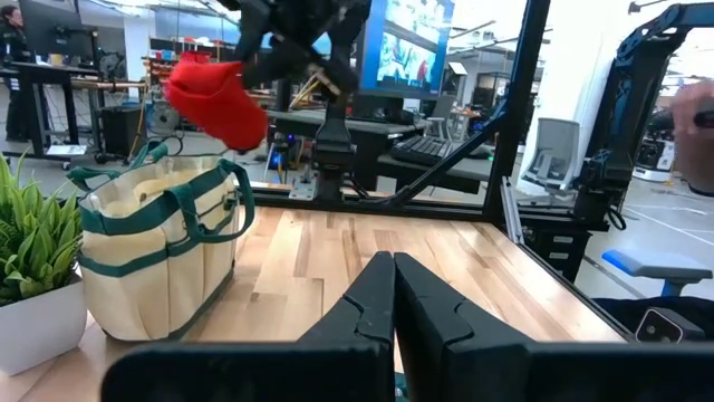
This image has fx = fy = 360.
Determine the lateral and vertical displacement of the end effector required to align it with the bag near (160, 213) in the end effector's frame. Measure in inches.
Shift 6.9 inches left and 2.1 inches down.
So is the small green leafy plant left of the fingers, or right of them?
Easy: left.
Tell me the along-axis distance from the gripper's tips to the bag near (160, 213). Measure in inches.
7.0 inches in the pointing direction.
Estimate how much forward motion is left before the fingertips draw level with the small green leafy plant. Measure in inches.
Looks like 6.3 inches.
